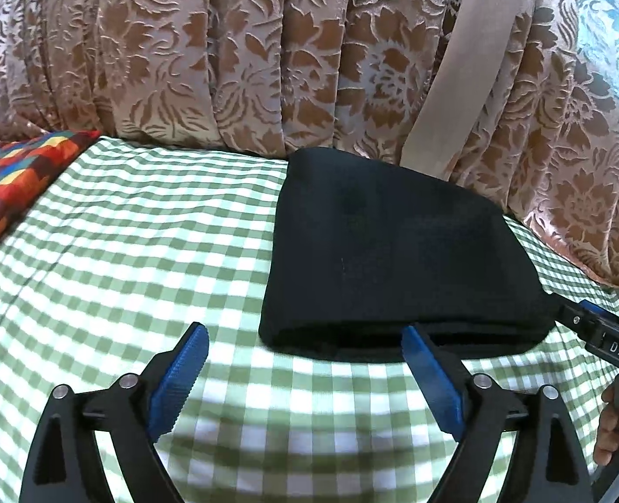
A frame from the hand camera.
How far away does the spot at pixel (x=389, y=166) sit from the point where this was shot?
Depth: 0.285 meters.
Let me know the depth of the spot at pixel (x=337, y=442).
Approximately 0.139 meters.
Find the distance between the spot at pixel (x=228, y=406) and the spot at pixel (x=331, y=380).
Close to 0.073 meters.
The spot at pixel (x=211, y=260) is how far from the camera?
0.235 meters from the camera.
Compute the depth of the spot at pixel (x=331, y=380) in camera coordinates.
The depth is 0.173 meters.
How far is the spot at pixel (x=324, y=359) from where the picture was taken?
Approximately 0.183 meters.
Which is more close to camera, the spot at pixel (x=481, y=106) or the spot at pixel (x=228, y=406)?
That would be the spot at pixel (x=228, y=406).
